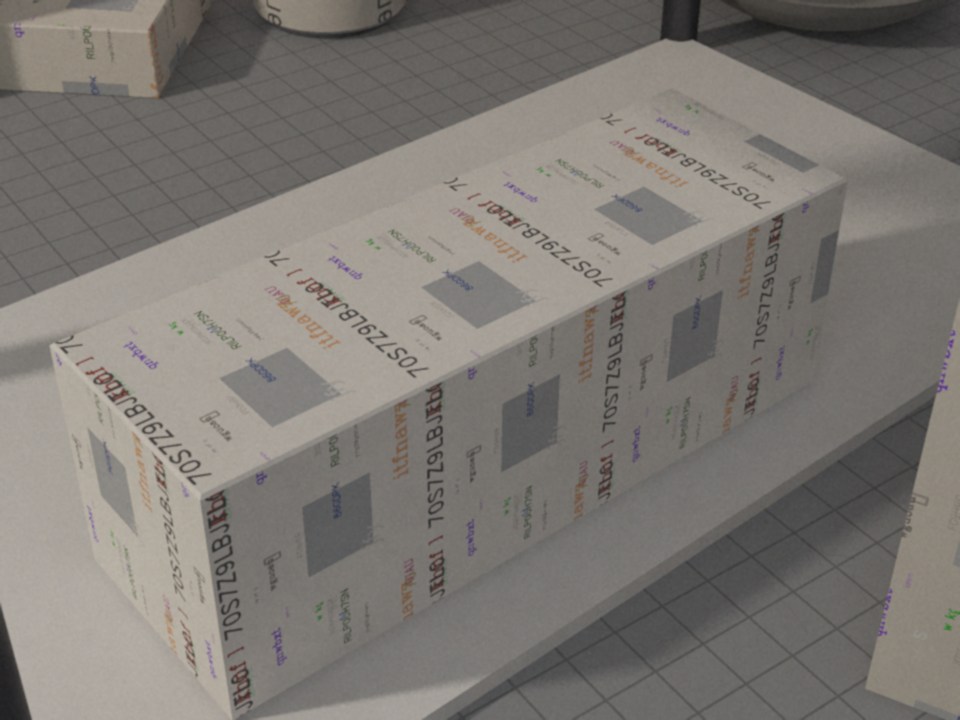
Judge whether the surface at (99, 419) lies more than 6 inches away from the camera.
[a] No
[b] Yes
[b]
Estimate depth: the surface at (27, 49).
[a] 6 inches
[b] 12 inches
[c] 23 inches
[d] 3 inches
[c]
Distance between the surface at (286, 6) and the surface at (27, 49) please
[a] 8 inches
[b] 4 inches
[b]
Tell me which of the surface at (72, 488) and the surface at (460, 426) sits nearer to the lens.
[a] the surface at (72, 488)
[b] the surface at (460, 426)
[b]
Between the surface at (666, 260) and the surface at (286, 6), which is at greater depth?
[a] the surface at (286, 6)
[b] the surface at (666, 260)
[a]
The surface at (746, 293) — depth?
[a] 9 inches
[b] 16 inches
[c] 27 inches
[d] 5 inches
[b]
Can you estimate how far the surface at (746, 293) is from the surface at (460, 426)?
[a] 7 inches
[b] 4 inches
[b]
